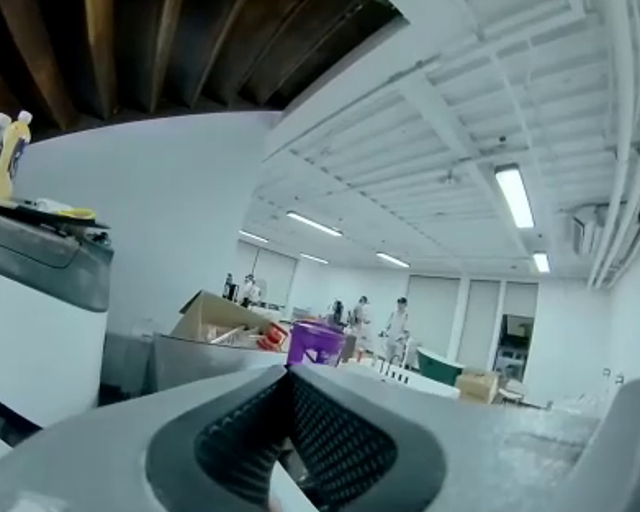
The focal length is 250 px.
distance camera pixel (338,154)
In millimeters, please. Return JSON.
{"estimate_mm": 2506}
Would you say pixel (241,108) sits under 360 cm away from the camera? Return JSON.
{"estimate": true}
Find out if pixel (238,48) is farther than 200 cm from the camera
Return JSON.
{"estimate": false}
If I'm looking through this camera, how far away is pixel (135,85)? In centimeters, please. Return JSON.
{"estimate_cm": 93.4}
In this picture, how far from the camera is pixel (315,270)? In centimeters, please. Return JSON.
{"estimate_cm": 581.6}
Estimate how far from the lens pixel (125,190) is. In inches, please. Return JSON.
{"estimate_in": 46.7}
